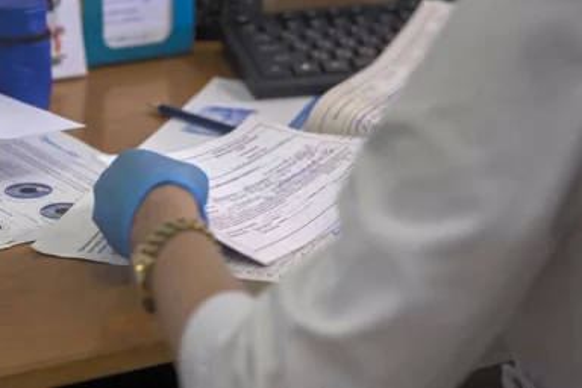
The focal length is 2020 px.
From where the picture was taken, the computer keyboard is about 1.84 m away.
